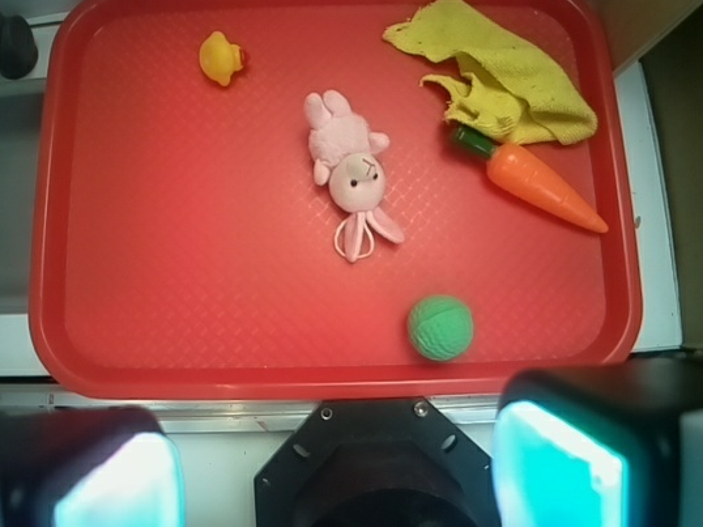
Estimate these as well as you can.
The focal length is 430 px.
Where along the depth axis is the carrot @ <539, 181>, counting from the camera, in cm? 27.9 cm
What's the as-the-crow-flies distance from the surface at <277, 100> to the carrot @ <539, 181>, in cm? 18.9 cm
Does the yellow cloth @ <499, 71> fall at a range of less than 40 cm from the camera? yes
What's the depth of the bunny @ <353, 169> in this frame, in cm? 26.5 cm
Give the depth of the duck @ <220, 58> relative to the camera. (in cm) 28.8 cm
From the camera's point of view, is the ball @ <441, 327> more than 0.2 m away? yes
